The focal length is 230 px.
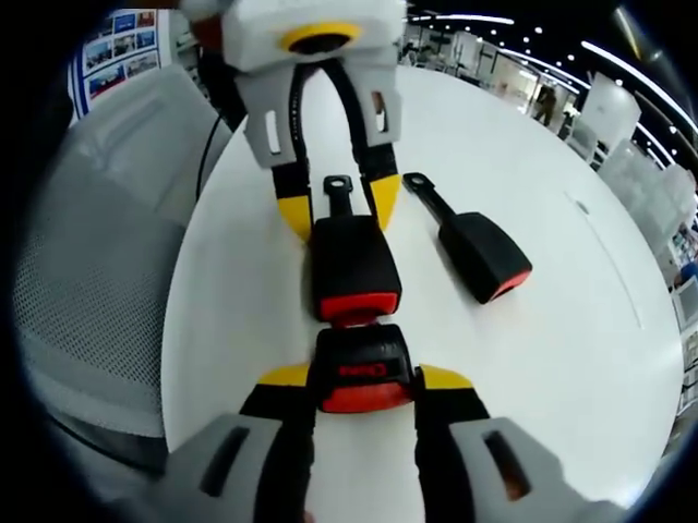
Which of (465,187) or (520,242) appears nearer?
(520,242)

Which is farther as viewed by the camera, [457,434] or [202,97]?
[202,97]

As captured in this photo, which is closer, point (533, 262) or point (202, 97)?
point (533, 262)

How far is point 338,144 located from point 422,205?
0.497ft

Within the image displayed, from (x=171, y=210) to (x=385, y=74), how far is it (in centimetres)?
25.2

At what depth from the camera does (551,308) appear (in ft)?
0.503

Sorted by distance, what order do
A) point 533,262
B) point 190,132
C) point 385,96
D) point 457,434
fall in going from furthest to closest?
point 190,132 → point 533,262 → point 385,96 → point 457,434

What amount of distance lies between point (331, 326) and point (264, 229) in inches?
4.21

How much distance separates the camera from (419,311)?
0.496 ft

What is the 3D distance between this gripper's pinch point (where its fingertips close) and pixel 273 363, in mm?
55

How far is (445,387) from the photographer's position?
0.266 ft

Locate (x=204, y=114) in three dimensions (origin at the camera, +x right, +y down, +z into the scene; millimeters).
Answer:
(-248, -249, 253)

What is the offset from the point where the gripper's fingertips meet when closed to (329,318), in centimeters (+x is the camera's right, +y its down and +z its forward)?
(-1.9, -3.2, 0.6)

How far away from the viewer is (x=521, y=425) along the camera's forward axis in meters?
0.101

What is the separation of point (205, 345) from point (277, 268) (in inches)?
3.10

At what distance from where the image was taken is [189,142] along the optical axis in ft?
0.747

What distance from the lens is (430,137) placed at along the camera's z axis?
1.032 feet

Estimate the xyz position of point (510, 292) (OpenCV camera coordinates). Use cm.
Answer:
(12.9, 2.1, 16.2)

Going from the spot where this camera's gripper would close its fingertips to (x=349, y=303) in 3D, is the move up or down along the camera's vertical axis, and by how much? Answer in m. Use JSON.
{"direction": "up", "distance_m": 0.042}

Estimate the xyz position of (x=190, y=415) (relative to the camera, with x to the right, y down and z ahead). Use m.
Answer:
(-0.109, 0.097, 0.097)

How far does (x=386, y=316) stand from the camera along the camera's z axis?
0.485 feet

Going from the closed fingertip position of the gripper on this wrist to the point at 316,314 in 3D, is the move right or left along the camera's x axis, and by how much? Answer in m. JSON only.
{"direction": "left", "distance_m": 0.028}

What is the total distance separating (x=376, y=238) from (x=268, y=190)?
0.451ft

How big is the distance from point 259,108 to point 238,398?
170mm

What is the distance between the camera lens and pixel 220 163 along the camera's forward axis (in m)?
0.250

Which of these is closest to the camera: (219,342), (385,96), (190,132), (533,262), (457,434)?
(457,434)

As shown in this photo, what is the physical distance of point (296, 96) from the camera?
102 mm
